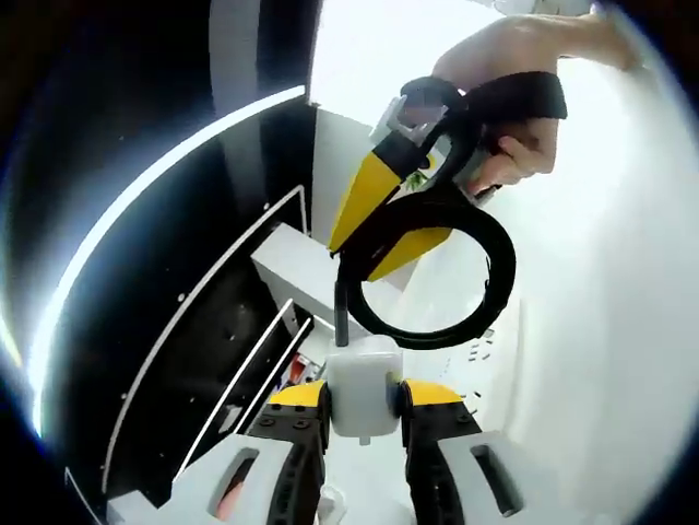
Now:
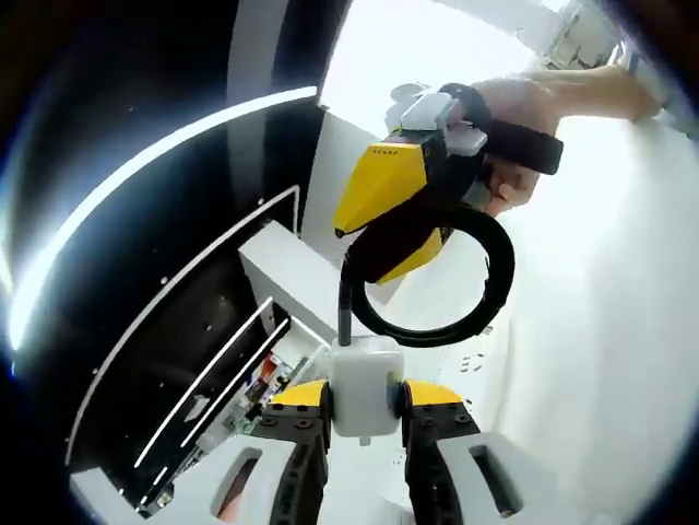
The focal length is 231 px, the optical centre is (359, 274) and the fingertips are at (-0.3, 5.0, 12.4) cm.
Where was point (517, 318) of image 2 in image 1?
[528, 298]
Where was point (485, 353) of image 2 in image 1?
[494, 341]
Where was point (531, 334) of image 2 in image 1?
[541, 322]
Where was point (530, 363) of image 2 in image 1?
[540, 351]
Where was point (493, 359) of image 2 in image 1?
[502, 348]
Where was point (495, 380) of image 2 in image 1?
[504, 372]
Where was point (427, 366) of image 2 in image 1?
[428, 364]
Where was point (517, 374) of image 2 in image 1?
[527, 365]
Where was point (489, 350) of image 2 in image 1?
[498, 338]
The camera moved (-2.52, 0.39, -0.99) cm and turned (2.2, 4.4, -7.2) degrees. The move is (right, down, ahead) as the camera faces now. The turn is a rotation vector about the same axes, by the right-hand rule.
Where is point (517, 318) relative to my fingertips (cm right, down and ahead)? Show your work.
In image 1: (528, 298)
Lens distortion: too large to triangulate
Depth ≈ 19.2 cm
Right of the camera ≈ 16.0 cm
Down from the camera ≈ 4.5 cm
Offset = (right, down, depth) - fingertips = (16.0, 4.5, 19.2) - (-0.3, 5.0, 12.4) = (16.3, -0.5, 6.8) cm
Would closing now pinch that exact spot? no
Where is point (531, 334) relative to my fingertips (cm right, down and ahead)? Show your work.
In image 1: (541, 322)
Lens distortion: too large to triangulate
Depth ≈ 15.8 cm
Right of the camera ≈ 15.2 cm
Down from the camera ≈ 5.3 cm
Offset = (right, down, depth) - fingertips = (15.2, 5.3, 15.8) - (-0.3, 5.0, 12.4) = (15.5, 0.3, 3.4) cm
Would closing now pinch that exact spot? no
